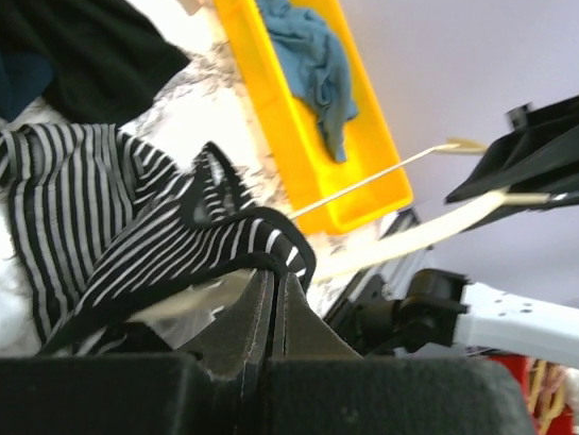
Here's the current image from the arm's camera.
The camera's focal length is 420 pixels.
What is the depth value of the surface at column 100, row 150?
about 33.0 centimetres
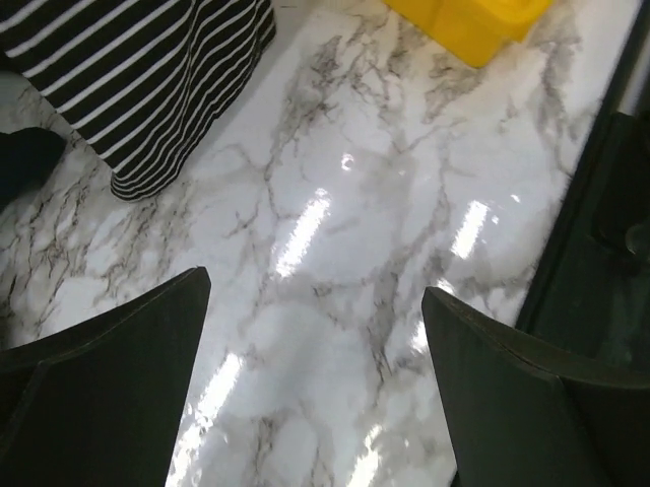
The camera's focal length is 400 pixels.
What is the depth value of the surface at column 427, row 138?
about 29.5 centimetres
